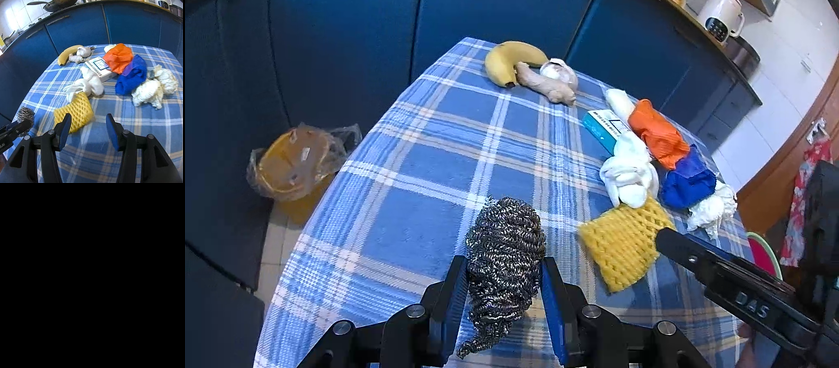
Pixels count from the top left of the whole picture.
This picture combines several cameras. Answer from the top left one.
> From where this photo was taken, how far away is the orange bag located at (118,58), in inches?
Somewhere near 6.4 inches.
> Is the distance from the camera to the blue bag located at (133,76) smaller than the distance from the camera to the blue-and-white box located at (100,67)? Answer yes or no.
Yes
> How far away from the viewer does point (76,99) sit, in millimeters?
About 151 millimeters.
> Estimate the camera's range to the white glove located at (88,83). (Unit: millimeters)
Roughly 163 millimeters.
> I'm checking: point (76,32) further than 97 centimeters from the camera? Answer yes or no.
No
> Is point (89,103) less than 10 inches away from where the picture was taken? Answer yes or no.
Yes
